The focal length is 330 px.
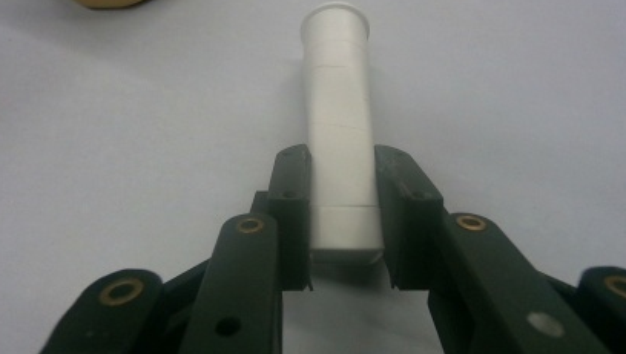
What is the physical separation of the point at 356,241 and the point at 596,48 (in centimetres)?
15.6

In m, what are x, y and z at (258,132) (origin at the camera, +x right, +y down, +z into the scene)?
(-0.020, -0.016, 0.123)

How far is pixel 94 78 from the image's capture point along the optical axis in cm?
13.4

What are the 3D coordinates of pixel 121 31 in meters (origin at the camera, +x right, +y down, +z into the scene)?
(-0.085, -0.065, 0.148)

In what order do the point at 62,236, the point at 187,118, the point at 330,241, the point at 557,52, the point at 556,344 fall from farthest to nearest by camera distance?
the point at 557,52
the point at 187,118
the point at 62,236
the point at 330,241
the point at 556,344

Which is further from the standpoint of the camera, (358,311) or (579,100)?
(579,100)

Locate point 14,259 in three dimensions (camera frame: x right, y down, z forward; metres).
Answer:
(-0.088, 0.025, 0.099)

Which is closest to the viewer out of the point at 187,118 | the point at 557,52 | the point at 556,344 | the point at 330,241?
the point at 556,344

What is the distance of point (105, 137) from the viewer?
0.121m

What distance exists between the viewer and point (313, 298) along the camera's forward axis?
0.096m

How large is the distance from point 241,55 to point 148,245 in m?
0.085

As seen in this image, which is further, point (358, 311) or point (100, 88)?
point (100, 88)

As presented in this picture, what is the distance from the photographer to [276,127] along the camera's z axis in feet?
0.408

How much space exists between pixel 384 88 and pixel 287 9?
2.48 inches

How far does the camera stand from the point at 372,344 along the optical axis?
9.1 centimetres

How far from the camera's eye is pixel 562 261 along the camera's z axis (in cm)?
10.2

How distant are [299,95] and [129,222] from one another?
0.075 m

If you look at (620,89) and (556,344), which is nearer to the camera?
(556,344)

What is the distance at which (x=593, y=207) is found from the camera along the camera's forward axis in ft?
0.365

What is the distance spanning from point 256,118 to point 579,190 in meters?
0.118

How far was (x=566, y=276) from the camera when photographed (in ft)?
0.327

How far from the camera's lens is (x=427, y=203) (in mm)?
70

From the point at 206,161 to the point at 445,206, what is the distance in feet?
0.272
